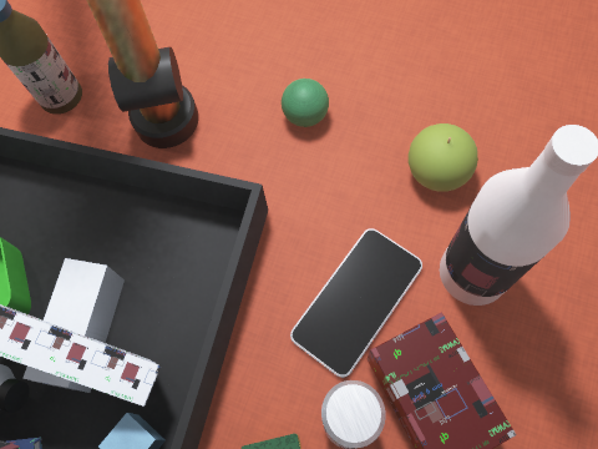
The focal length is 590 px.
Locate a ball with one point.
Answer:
[304, 102]

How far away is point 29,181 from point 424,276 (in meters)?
0.49

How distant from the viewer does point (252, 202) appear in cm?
63.2

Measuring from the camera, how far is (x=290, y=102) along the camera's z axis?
27.60 inches

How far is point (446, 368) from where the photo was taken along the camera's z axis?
1.881ft

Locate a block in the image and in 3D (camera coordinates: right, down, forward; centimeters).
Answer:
[131,443], at (-16.2, 21.1, 58.4)

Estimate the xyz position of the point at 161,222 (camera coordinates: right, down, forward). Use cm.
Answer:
(-16.4, -0.3, 70.7)

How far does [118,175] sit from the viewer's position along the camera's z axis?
702 mm

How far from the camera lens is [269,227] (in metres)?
0.70

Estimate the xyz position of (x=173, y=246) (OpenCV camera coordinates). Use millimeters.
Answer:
(-147, 25, 695)

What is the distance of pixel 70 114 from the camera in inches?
30.32

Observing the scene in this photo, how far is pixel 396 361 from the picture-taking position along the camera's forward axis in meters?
0.58

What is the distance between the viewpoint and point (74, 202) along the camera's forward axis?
0.72 metres

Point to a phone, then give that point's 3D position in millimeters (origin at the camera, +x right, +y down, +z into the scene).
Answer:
[356,302], at (63, 85, 657)
